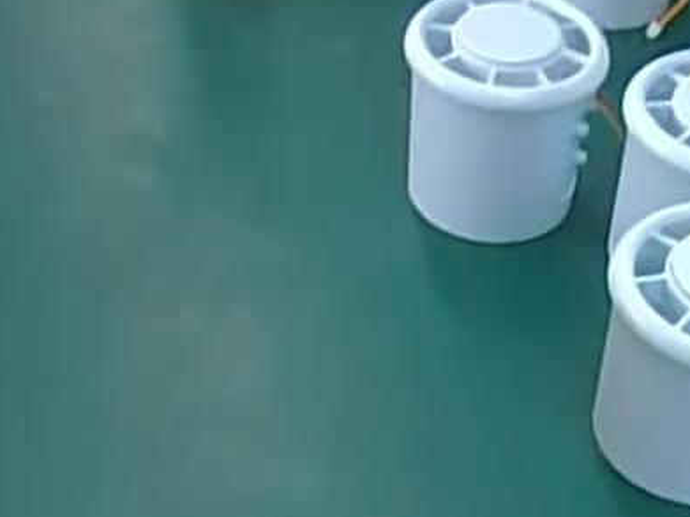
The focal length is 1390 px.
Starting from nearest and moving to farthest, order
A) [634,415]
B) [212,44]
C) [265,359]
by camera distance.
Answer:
1. [634,415]
2. [265,359]
3. [212,44]

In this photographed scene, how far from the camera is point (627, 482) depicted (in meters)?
0.351

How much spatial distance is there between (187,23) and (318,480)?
215 mm

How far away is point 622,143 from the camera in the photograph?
389mm

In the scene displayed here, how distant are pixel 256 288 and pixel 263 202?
3.6cm

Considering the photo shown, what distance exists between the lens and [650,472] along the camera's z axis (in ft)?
1.133

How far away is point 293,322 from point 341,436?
4.8cm

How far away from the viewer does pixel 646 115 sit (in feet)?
1.257

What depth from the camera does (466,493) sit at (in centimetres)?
34.3

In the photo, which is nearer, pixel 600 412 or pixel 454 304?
pixel 600 412

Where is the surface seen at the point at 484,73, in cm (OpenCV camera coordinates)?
(3.9, -5.2, 39.2)

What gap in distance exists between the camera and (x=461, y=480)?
345 millimetres

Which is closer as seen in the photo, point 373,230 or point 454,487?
point 454,487

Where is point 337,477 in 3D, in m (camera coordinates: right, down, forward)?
(-0.002, 0.054, 0.343)

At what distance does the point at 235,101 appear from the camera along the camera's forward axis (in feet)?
1.497

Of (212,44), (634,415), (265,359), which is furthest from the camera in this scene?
(212,44)

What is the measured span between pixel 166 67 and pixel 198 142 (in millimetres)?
44

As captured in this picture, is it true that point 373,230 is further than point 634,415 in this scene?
Yes

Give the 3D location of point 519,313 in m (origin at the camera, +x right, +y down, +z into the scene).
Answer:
(0.050, 0.016, 0.395)

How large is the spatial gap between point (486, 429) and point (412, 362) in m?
0.028

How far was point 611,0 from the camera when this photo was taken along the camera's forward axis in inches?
20.20

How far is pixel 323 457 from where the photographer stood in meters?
0.349
